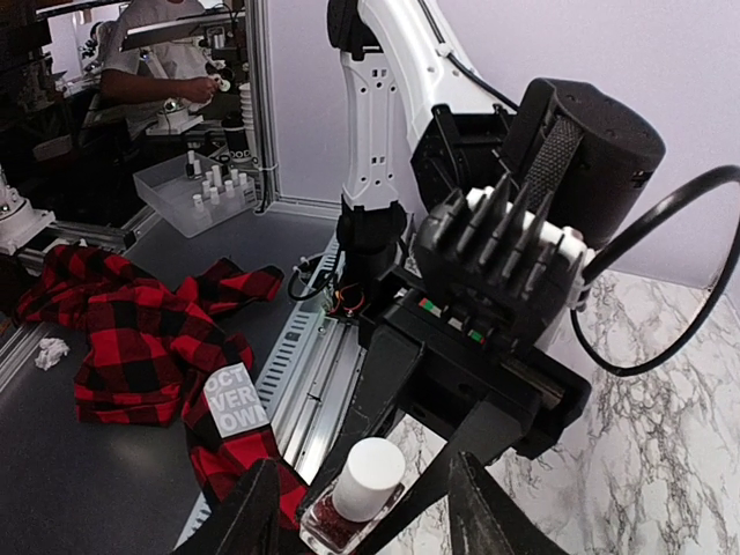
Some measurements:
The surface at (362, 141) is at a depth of 17.2 inches.
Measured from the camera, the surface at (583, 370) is 18.8 inches away.
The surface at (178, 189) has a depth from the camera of 32.7 inches.
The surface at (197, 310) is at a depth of 18.7 inches.
